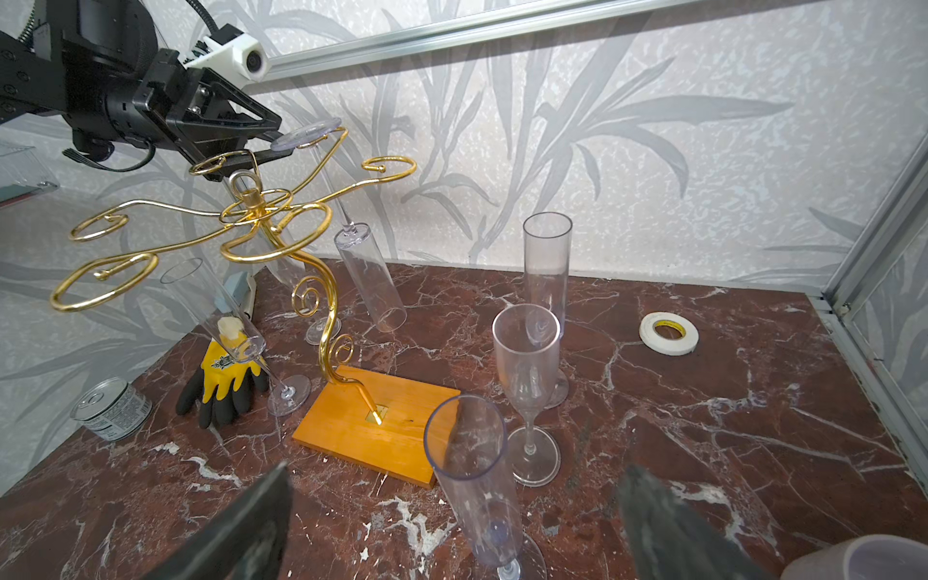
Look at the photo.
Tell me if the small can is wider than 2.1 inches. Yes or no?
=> Yes
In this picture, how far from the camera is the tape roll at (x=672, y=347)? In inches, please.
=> 18.2 inches
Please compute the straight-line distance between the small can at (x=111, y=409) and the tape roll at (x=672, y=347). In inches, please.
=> 33.5 inches
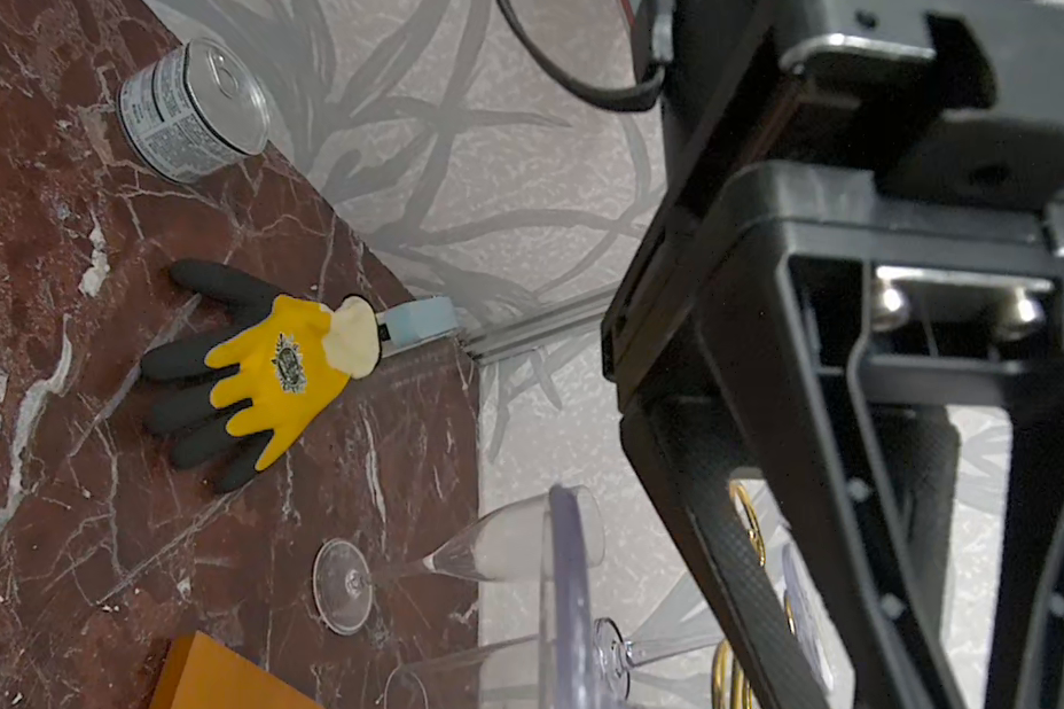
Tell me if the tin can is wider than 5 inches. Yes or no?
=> No
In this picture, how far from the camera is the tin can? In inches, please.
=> 19.6 inches
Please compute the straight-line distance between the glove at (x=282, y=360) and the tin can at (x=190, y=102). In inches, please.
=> 6.7 inches
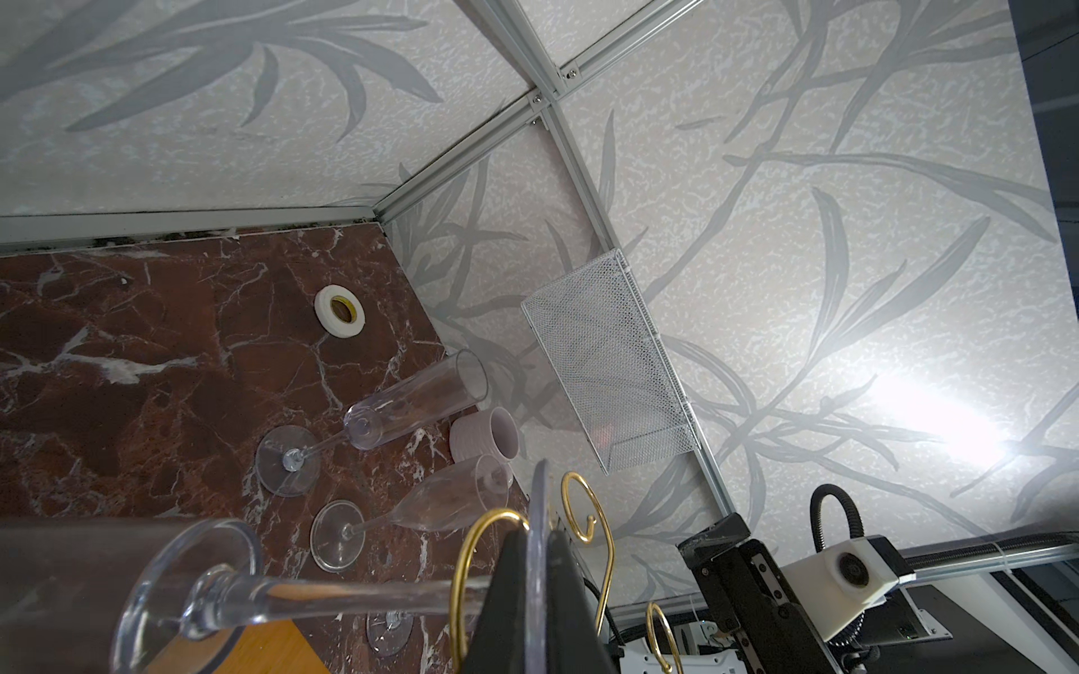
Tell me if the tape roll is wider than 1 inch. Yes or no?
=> Yes
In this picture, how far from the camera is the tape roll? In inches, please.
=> 21.3 inches
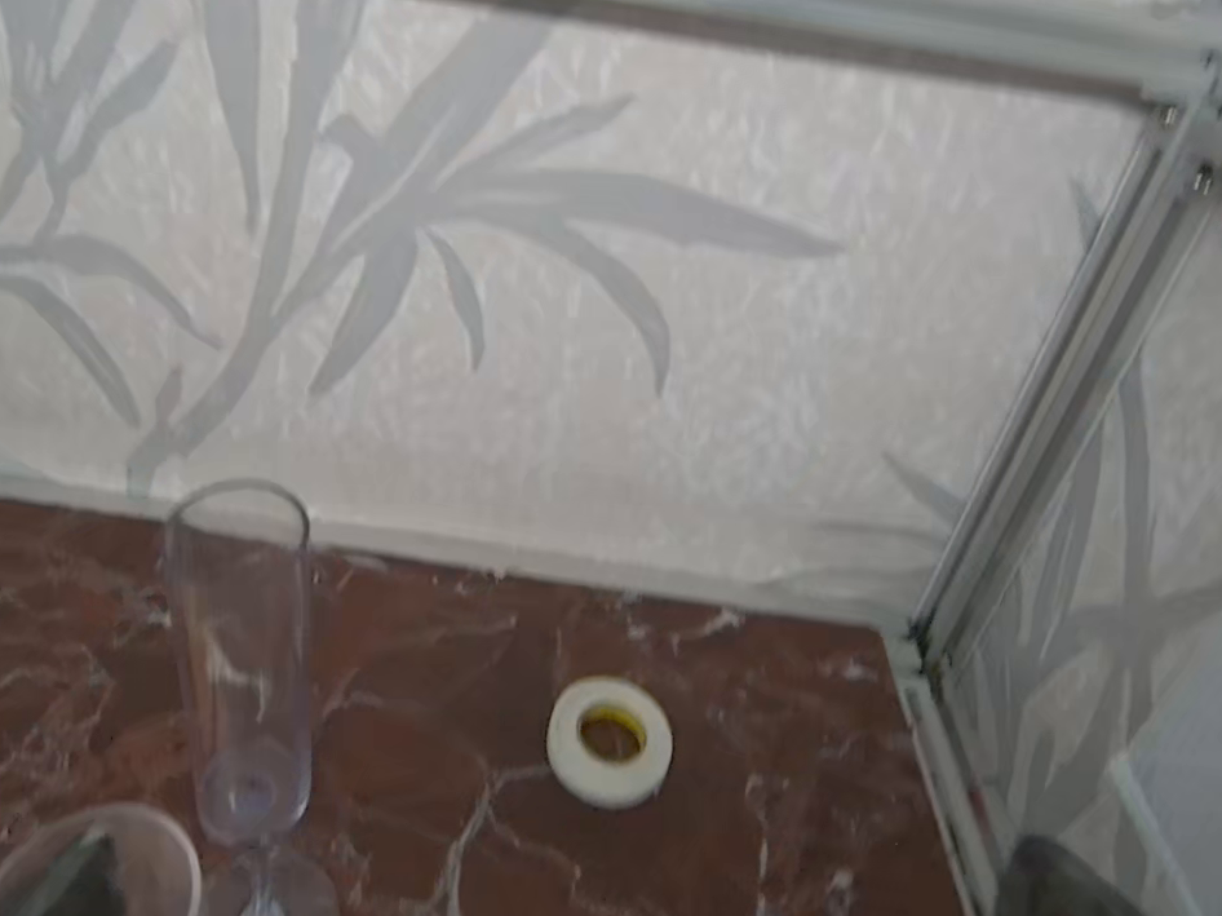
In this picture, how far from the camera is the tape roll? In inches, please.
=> 20.9 inches
